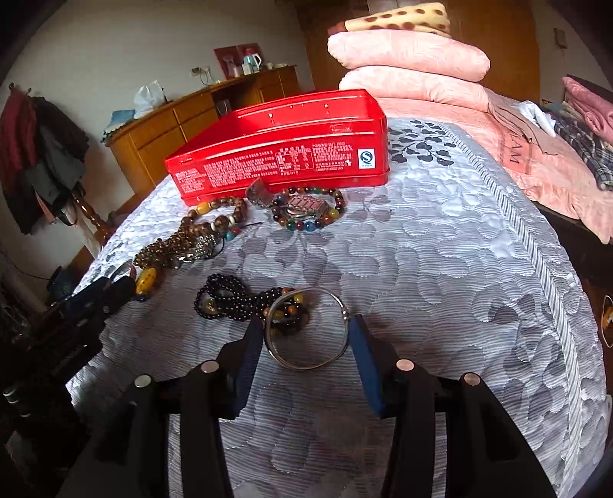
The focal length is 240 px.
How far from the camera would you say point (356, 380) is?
10.3cm.
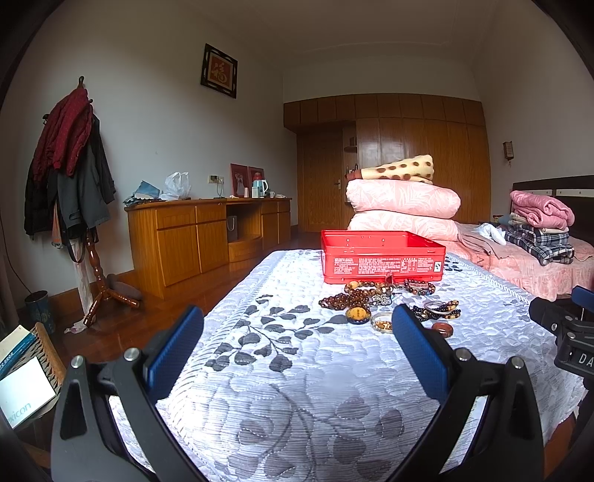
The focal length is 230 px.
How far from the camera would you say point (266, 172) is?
342.8cm.
